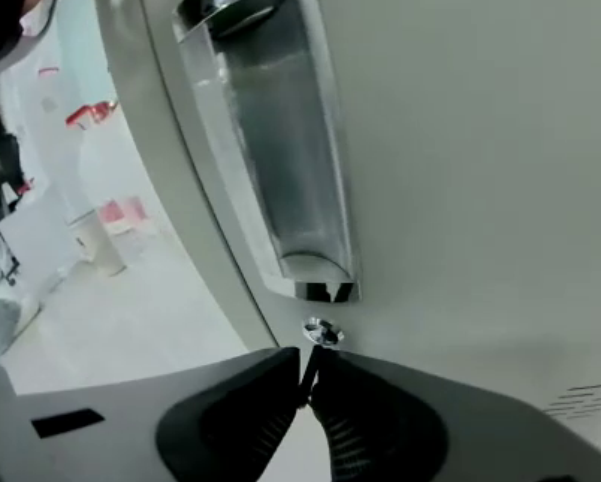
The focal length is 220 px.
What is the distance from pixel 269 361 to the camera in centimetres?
8.9

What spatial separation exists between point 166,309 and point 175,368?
164 mm

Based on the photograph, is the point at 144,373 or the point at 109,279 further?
the point at 109,279

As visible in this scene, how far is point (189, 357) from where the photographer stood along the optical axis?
34.2 centimetres

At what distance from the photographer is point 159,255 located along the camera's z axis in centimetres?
55.6

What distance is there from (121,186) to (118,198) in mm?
53

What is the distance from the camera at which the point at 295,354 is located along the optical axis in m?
0.099

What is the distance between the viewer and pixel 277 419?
8.7cm

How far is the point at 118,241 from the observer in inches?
24.48

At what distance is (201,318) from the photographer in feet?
1.335

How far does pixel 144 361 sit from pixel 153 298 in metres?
0.182

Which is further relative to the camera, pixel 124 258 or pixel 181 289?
pixel 124 258

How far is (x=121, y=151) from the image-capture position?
0.422m

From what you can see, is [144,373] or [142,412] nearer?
[142,412]

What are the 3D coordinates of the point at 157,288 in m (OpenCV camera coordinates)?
(-0.368, 0.122, 0.527)

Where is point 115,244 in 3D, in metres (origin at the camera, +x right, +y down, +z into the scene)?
(-0.625, 0.014, 0.649)

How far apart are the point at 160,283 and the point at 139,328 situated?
0.454ft

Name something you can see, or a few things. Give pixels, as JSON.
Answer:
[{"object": "small metal stud", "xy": [319, 333]}, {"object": "grey locker door", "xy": [543, 151]}, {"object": "recessed metal handle", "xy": [274, 136]}]
